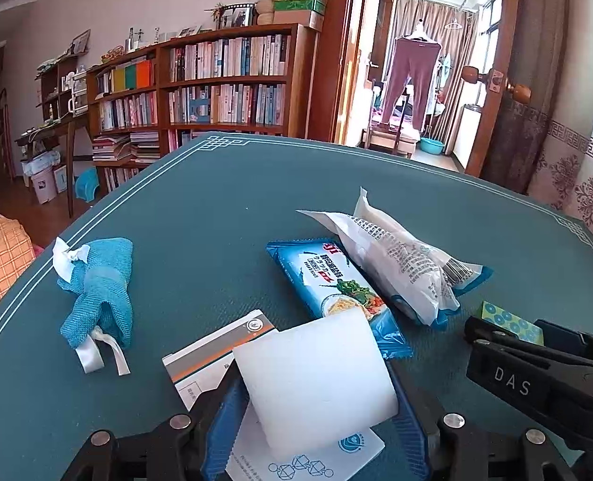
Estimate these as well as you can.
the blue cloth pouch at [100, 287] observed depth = 136 mm
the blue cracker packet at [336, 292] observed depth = 172 mm
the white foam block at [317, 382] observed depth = 88 mm
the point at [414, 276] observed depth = 160 mm
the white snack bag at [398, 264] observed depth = 173 mm
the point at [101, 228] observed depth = 266 mm
